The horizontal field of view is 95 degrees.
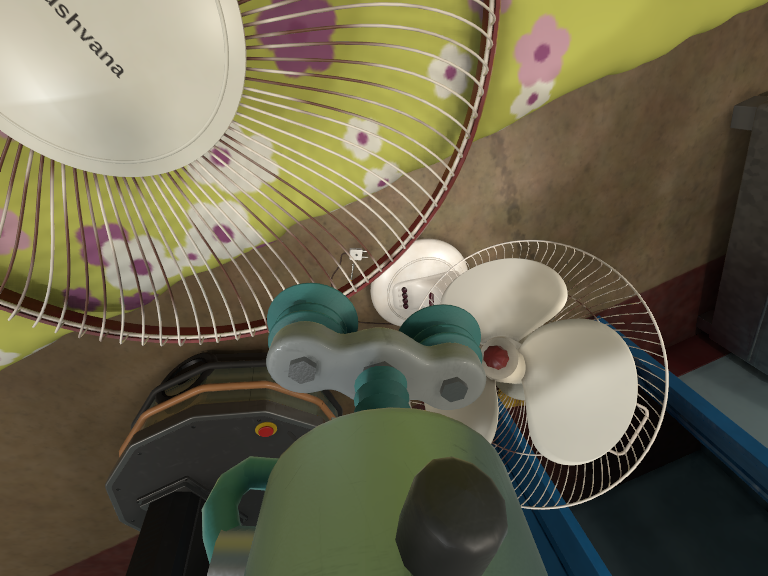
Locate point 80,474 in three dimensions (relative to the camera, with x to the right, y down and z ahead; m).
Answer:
(-0.938, 0.576, 1.090)

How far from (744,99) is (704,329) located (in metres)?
0.830

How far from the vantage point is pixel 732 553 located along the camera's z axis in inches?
64.95

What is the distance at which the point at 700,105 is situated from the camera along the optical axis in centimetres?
90.5

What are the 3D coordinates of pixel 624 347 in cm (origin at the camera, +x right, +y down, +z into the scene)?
(32.7, 8.1, 48.0)

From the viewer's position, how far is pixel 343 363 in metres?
0.107

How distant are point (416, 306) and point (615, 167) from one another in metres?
0.649

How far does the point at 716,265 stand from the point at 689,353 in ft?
1.183

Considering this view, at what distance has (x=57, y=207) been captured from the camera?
25.2cm

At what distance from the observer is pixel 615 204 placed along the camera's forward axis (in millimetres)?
1006

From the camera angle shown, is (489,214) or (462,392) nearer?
(462,392)

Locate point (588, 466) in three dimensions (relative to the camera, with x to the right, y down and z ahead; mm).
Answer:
(1045, 912, 1804)

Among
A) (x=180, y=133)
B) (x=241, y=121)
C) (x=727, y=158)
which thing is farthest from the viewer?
(x=727, y=158)

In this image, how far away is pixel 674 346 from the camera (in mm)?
1411

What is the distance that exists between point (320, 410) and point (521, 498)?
0.628 meters

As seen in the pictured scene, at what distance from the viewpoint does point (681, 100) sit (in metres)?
0.887

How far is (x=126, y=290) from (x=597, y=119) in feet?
3.348

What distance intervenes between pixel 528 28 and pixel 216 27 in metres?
0.221

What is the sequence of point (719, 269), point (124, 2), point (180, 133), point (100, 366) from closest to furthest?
point (124, 2) → point (180, 133) → point (100, 366) → point (719, 269)

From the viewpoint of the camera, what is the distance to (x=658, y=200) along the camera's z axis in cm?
103.2

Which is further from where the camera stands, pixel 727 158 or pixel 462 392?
pixel 727 158

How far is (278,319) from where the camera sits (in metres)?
0.119

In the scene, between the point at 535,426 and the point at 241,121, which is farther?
the point at 535,426
